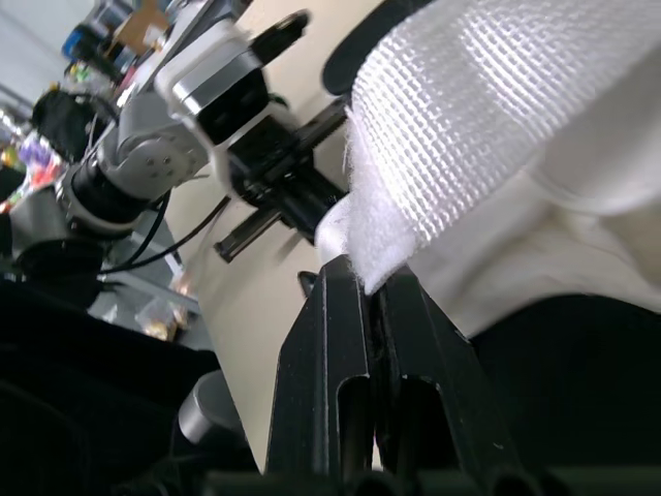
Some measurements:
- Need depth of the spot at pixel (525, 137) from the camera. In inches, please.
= 2.4
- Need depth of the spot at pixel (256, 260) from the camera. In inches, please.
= 12.0
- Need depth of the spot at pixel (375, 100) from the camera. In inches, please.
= 2.6
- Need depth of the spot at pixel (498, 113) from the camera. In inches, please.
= 2.4
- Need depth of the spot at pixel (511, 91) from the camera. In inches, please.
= 2.4
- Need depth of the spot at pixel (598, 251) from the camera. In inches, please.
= 5.3
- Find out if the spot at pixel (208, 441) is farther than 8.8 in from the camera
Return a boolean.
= true
